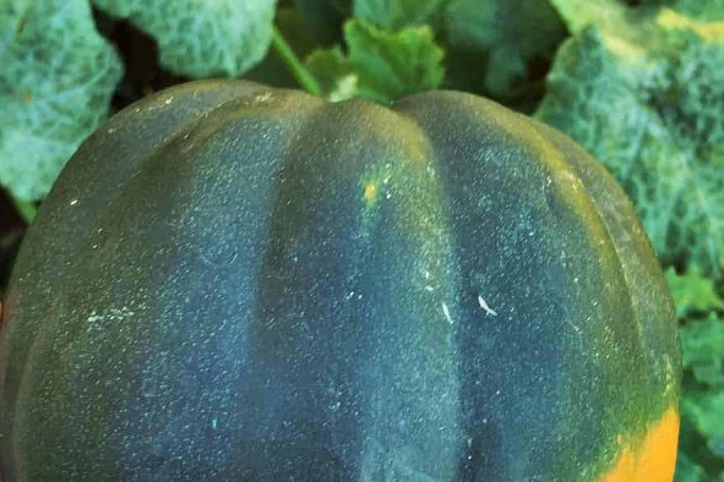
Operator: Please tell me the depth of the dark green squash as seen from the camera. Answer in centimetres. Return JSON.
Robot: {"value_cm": 27.4}
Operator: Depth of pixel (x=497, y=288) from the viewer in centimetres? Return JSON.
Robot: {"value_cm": 28.2}
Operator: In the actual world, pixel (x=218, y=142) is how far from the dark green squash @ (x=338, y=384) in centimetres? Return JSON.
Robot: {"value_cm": 5.2}
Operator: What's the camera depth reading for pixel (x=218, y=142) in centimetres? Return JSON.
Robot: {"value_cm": 29.2}
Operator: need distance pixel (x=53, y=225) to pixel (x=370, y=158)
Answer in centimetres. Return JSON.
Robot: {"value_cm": 6.3}
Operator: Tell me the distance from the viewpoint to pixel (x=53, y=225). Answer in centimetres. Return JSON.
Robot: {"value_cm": 30.7}
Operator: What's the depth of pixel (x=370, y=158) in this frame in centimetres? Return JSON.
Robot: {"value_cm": 28.8}
